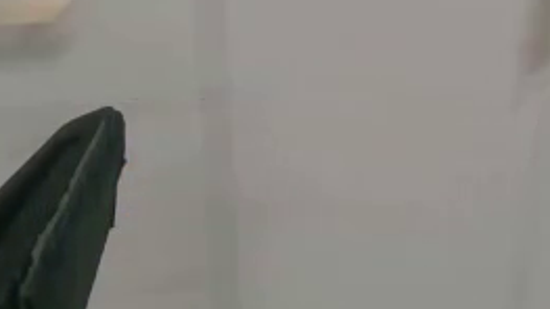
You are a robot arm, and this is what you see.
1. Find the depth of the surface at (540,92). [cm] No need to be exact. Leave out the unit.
84
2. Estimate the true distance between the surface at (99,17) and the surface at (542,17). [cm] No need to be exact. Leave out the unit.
50
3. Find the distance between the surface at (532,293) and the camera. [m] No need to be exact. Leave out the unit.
1.03
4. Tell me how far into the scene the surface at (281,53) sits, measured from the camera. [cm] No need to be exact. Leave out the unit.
73
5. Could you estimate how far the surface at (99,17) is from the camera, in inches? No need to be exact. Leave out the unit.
26
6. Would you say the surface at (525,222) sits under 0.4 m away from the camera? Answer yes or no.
No.
